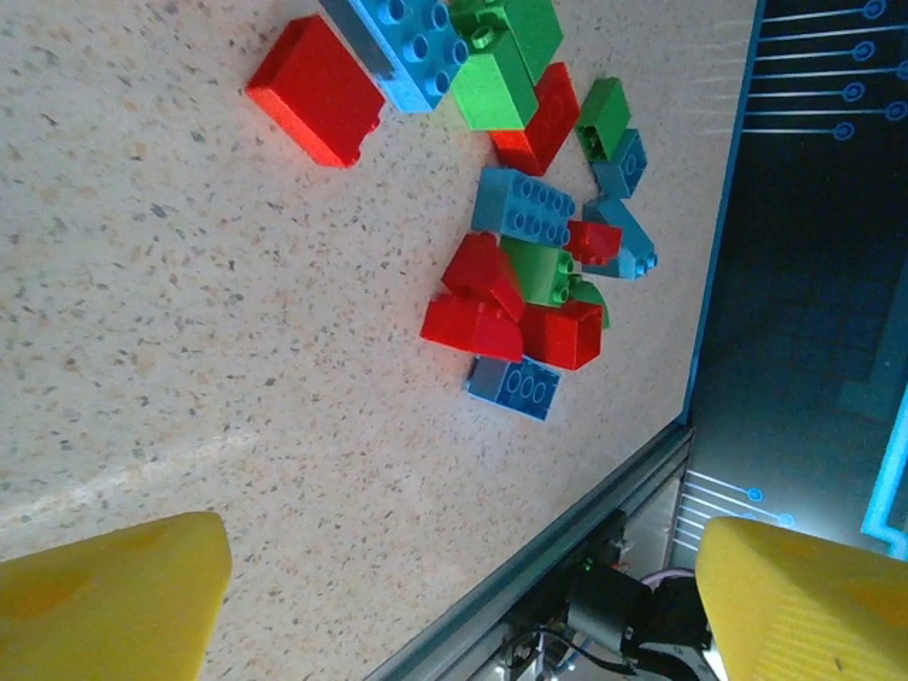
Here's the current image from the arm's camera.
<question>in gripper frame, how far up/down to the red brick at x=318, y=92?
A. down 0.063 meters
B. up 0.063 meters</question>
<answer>B</answer>
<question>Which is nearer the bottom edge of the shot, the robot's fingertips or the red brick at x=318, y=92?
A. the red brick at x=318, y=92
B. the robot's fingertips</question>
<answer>B</answer>
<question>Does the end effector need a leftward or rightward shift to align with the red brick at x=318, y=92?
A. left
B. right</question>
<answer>A</answer>
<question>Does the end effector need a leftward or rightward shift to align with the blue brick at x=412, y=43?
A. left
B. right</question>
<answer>A</answer>
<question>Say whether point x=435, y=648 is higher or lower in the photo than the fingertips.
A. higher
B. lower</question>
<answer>B</answer>
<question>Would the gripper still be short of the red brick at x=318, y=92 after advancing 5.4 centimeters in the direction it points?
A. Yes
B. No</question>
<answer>A</answer>
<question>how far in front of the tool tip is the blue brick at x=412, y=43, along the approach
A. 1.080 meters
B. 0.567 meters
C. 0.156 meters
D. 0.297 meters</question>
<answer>C</answer>
